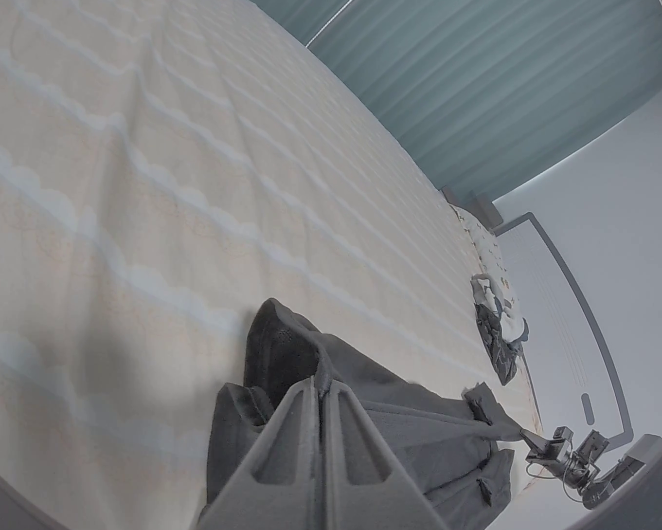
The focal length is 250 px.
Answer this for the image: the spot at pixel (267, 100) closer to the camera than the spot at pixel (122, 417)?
nope
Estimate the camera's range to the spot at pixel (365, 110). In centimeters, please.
94.9 cm
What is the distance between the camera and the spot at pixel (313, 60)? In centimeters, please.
77.5 cm
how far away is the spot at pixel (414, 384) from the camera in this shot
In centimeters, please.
27.2 cm
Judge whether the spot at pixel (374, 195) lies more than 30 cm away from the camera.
yep
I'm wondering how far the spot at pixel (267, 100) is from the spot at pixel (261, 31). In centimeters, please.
45.5 cm
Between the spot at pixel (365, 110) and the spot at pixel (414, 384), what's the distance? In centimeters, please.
103.6 cm
